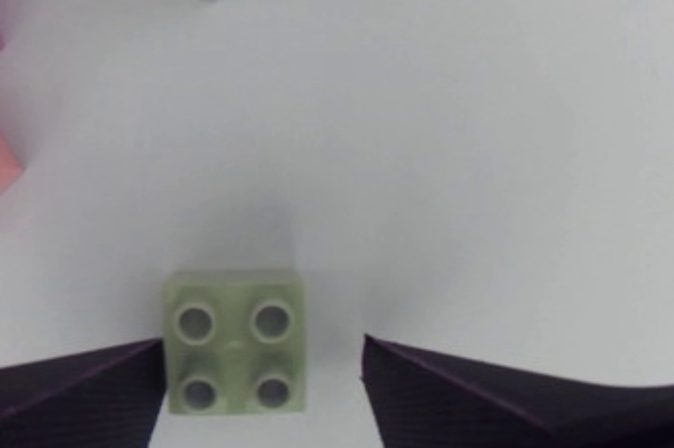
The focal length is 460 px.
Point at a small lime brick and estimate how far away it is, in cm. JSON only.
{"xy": [235, 344], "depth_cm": 9.9}
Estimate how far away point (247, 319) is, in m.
0.099
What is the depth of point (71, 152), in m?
0.111
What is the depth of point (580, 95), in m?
0.119
